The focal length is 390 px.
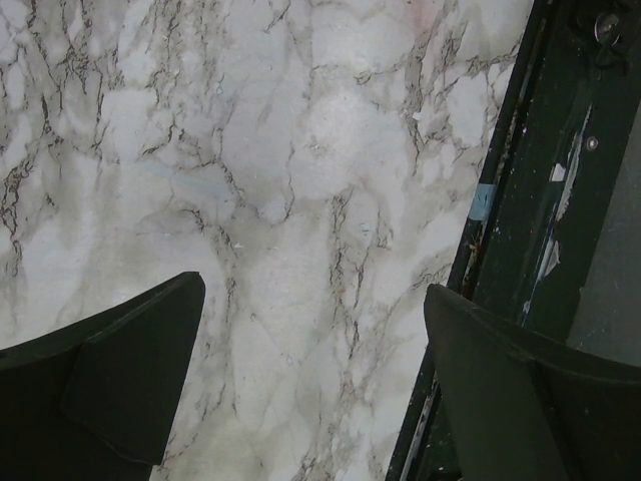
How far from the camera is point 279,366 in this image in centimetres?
28.7

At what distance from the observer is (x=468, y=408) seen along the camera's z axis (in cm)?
10.1

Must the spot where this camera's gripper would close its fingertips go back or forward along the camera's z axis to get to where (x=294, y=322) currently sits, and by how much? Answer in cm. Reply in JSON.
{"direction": "forward", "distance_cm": 13.7}

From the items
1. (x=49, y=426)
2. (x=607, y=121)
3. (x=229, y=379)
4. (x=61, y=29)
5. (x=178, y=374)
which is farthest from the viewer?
(x=607, y=121)

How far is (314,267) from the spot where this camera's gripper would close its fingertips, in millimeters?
137

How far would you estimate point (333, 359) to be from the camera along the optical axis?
0.986 ft

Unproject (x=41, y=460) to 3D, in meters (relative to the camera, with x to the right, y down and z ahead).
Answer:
(-0.051, 0.039, 0.071)

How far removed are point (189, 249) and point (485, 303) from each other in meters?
0.252

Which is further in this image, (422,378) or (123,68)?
(422,378)

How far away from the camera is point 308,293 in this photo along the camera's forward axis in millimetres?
287

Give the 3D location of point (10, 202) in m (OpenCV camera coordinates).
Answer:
(-0.178, -0.024, 0.221)

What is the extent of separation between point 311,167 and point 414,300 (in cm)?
13.5

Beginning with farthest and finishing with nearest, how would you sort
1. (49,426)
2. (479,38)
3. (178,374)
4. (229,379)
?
1. (479,38)
2. (229,379)
3. (178,374)
4. (49,426)

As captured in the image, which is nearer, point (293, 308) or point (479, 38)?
point (293, 308)

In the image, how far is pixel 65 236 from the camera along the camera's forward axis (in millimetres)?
232

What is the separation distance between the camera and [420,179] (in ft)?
1.004

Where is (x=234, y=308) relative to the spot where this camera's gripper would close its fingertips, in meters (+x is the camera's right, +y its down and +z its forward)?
(-0.055, 0.025, 0.122)

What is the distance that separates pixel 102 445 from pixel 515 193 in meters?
0.349

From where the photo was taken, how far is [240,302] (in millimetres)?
272

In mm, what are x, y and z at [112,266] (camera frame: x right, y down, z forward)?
(-131, 13, 242)

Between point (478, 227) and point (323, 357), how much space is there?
17.2cm

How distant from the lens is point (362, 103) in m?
0.283

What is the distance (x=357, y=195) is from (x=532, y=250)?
180 mm

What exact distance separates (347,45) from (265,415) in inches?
10.72

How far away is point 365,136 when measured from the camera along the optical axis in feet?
0.940

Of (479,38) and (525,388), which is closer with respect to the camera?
(525,388)

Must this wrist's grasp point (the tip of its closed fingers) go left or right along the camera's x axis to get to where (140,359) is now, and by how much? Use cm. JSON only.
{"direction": "left", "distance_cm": 4.1}
